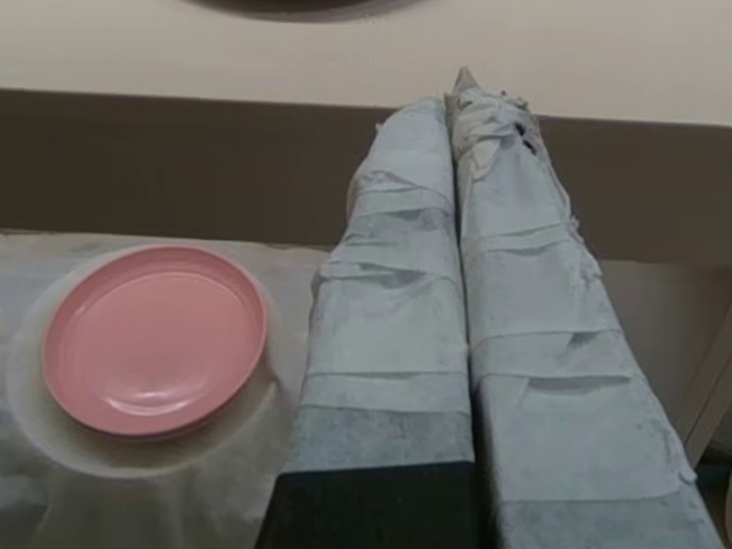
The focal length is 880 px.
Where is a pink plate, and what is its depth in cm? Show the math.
Position in the image: (152, 353)
Opposite edges: (76, 420), (233, 263)
Apparent size = sqrt((233 - 76)**2 + (420 - 263)**2) = 222 px
Real size ~ 18.7 cm
Distance from the camera = focal length * real size / apparent size = 880 * 18.7 / 222 = 74.1 cm
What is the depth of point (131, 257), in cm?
80.6
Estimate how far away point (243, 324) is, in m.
0.77
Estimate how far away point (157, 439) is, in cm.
70.3
